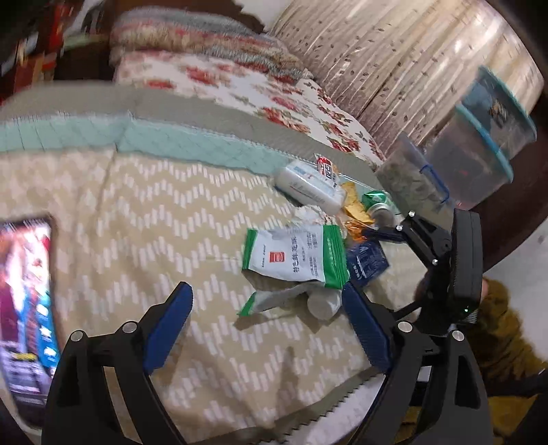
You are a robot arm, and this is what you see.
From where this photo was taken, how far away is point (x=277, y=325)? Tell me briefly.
Point (x=277, y=325) is at a depth of 17.1cm.
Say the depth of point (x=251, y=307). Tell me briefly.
The camera sees point (x=251, y=307) at a depth of 14.8cm.
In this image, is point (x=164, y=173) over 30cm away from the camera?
No
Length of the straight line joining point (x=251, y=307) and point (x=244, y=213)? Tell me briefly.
A string stretched from point (x=251, y=307) to point (x=244, y=213) would measure 11.2cm.
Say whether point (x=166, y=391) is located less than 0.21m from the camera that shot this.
Yes
